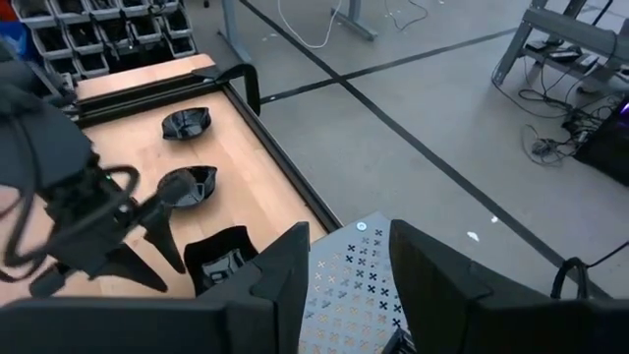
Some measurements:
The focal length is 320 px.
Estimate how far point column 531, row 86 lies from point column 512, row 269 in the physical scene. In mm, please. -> around 1708 millimeters
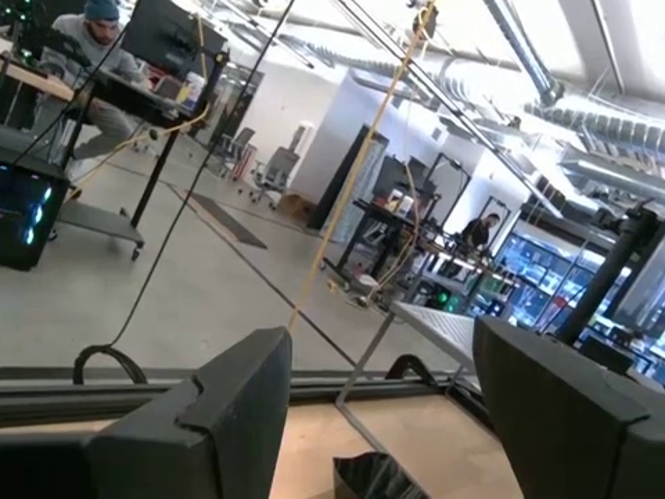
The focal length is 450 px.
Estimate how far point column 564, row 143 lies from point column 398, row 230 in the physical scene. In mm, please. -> around 2046 millimeters
